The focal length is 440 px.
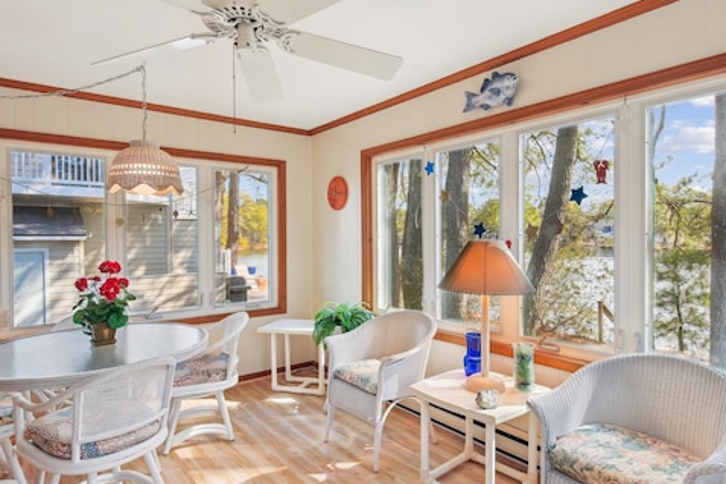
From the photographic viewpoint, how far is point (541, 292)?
266cm

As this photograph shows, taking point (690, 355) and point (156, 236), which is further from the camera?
point (156, 236)

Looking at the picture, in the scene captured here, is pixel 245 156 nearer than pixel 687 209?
No

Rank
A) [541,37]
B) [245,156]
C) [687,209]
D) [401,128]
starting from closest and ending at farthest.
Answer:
[687,209]
[541,37]
[401,128]
[245,156]

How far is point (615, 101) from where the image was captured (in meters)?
2.25

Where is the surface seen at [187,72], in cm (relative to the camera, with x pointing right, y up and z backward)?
(-119, 116, -301)

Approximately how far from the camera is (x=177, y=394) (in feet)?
8.85

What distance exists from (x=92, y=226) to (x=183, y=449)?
1937 millimetres

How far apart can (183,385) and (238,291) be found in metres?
1.63

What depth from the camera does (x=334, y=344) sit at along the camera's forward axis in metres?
2.94

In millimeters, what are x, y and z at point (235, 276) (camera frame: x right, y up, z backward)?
(-1243, -330, -4336)

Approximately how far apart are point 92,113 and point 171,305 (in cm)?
171

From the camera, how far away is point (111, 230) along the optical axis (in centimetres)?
368

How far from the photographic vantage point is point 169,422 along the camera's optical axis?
290 centimetres

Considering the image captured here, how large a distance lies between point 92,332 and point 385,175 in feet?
8.07

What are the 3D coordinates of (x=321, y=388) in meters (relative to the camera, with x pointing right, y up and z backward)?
(-0.35, -1.28, -3.89)

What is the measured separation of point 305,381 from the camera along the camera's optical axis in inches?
163

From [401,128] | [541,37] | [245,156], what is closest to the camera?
[541,37]

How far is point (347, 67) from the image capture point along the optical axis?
78.5 inches

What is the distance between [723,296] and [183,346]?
2724 mm

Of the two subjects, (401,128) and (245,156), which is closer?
(401,128)

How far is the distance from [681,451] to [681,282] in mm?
768

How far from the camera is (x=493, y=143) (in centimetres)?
293
